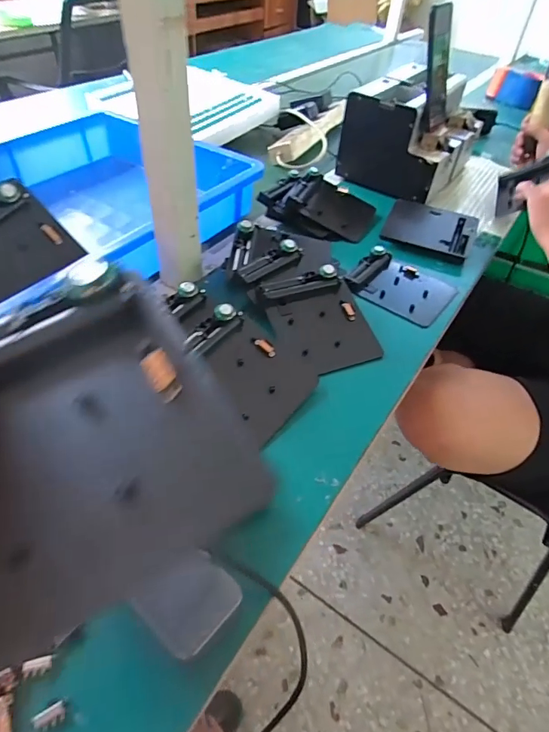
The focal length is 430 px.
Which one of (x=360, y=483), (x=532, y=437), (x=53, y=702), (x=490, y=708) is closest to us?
(x=53, y=702)

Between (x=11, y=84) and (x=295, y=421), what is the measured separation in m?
2.10

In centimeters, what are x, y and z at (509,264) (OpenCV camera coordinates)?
(60.5, -26.3, 111.9)

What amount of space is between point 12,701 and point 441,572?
105.1 centimetres

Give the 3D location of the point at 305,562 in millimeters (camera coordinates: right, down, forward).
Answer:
(78, 490, 1085)

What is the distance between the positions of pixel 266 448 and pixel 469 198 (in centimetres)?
65.3

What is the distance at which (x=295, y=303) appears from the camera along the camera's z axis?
51.4 centimetres

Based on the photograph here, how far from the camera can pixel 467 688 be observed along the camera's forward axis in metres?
0.93

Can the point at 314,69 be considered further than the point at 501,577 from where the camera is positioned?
Yes

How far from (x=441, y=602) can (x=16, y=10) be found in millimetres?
2754

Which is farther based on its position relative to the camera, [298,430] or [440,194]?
[440,194]

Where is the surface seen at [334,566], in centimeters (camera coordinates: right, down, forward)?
(14.9, 49.8, 108.2)

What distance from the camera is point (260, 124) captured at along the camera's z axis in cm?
95.6

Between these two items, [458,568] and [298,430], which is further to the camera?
[458,568]

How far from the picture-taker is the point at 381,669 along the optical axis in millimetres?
942

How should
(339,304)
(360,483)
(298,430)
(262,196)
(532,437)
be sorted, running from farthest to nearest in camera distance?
1. (360,483)
2. (262,196)
3. (532,437)
4. (339,304)
5. (298,430)

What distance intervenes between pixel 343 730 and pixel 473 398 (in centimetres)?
72.4

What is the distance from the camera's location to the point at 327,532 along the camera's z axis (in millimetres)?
1128

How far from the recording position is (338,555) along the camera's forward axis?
43.23 inches

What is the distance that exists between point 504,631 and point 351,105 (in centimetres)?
116.2

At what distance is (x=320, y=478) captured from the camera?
0.39 m

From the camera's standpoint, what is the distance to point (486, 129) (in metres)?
1.03

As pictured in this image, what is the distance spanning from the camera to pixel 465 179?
0.85 m
